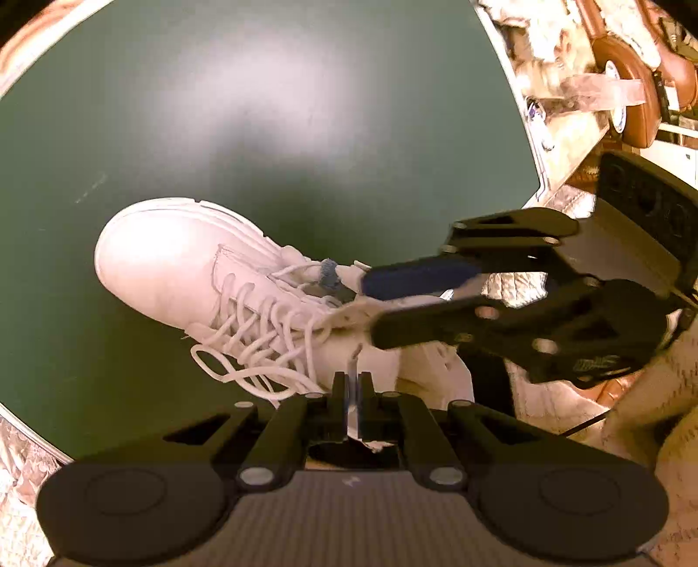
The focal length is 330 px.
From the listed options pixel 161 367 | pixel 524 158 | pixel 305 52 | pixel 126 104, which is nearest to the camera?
pixel 126 104

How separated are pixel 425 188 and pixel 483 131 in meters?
0.151

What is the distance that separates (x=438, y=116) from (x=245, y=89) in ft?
0.810

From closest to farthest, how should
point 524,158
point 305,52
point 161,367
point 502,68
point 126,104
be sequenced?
point 126,104, point 305,52, point 161,367, point 502,68, point 524,158

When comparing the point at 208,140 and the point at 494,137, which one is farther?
the point at 494,137

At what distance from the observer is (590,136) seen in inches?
24.37

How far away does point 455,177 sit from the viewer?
0.413 meters

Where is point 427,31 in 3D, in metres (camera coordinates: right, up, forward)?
(0.097, 0.357, 0.309)

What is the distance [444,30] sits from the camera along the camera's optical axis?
0.318 metres

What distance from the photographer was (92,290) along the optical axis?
0.236 meters

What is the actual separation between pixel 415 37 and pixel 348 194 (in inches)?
9.38

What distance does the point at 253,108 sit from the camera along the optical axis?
259 mm

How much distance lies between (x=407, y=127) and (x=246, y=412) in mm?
371

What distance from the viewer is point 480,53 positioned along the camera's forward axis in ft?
1.177

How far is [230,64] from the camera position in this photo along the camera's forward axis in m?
0.229

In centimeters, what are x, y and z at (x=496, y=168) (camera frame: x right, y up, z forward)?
(22.6, 21.2, 45.0)

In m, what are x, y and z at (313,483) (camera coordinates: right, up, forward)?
(-0.008, -0.035, 0.055)

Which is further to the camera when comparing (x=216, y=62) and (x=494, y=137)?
(x=494, y=137)

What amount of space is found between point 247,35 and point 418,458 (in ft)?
1.160

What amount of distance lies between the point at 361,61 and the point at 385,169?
0.134 m

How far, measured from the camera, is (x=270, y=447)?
67mm

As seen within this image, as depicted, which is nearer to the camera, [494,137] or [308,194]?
[308,194]

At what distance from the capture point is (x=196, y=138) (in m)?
0.244
